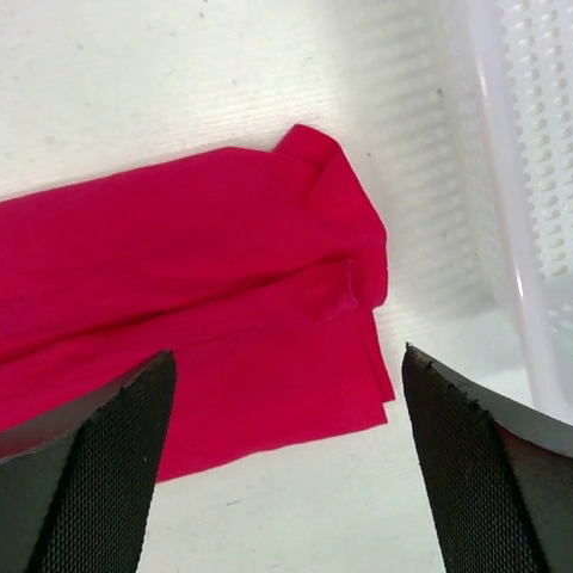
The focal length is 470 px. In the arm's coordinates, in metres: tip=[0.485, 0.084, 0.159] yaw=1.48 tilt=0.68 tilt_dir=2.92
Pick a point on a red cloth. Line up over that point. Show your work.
Red cloth: pixel (238, 259)
Spot straight below the gripper: (269, 282)
Gap right in the image ≈ -0.017 m
Gap up in the image ≈ 0.013 m
Image right, in the arm's axes = (cos(yaw), sin(yaw)) = (cos(1.48), sin(1.48)) = (0.091, 0.996)
Image up, in the arm's axes = (-sin(yaw), cos(yaw)) = (-0.996, 0.091)
Move = gap right × image right + gap up × image up = -0.017 × (0.091, 0.996) + 0.013 × (-0.996, 0.091) = (-0.014, -0.016) m
Target = tip + move = (0.485, 0.084) + (-0.014, -0.016) = (0.471, 0.068) m
Distance to move = √((-0.014)² + (-0.016)²) = 0.021 m
Lined up to begin with (within 0.02 m)? 0.021 ≥ 0.02, so no
